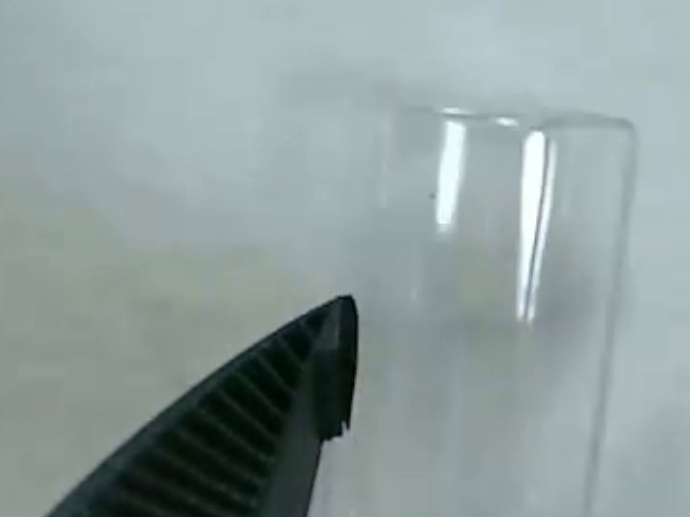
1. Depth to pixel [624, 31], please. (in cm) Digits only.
13.9
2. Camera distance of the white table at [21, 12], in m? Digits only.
0.148
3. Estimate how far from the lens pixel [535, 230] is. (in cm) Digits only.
14.6
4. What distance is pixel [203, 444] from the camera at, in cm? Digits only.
10.4
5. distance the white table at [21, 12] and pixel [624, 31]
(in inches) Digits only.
4.0
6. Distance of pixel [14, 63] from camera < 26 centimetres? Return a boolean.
True
